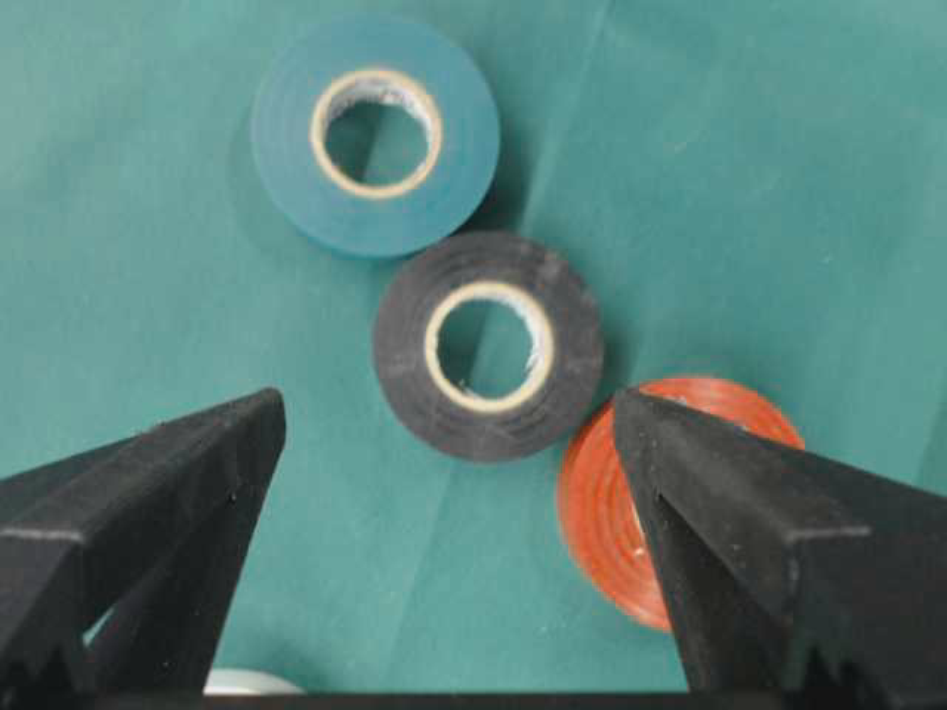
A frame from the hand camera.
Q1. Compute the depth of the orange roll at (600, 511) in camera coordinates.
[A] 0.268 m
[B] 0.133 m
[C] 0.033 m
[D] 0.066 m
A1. [A] 0.268 m

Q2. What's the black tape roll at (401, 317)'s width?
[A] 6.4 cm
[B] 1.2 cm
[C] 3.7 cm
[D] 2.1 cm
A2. [A] 6.4 cm

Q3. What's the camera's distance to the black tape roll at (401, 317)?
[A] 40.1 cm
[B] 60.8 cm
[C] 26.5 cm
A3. [C] 26.5 cm

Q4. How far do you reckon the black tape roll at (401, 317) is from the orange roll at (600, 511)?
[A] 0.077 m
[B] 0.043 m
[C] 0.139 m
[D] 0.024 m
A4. [A] 0.077 m

